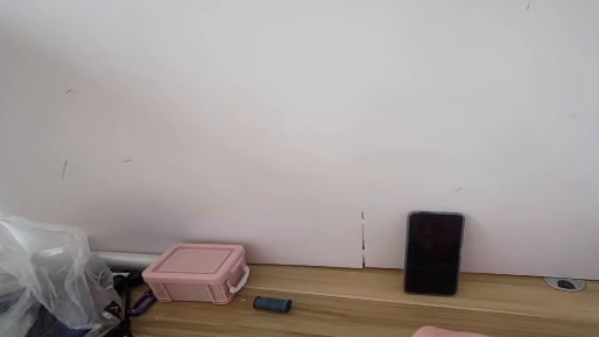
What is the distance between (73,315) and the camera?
45.7 cm

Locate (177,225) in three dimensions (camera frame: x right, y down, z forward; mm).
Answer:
(-225, 146, 751)

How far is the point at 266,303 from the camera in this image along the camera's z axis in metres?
0.514

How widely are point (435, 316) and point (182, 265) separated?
368 mm

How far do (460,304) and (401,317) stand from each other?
0.091 m

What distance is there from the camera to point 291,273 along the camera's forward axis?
601 millimetres

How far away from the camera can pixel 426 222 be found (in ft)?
1.594

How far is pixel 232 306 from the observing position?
53.7cm

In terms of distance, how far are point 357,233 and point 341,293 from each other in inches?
6.42

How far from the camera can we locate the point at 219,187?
85.1 centimetres

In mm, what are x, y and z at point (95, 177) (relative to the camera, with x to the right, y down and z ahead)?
(-414, 31, 873)

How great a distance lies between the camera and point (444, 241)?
48.0 cm

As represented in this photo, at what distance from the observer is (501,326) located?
413mm

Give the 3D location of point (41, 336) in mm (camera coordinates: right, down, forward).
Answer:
(-286, 255, 461)

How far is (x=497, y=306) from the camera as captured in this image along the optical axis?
1.485 feet
